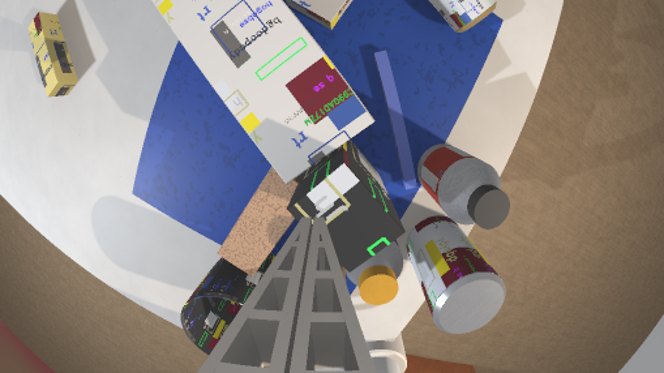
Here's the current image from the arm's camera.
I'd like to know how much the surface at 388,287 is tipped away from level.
0°

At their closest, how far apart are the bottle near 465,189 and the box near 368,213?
4 cm

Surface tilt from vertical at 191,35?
90°

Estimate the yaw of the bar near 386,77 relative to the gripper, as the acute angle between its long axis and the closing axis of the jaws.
76°

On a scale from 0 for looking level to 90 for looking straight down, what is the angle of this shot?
72°

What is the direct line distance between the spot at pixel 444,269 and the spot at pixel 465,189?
7 cm

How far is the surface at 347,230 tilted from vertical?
90°

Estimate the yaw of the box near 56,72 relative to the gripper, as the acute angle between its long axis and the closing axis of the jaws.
62°

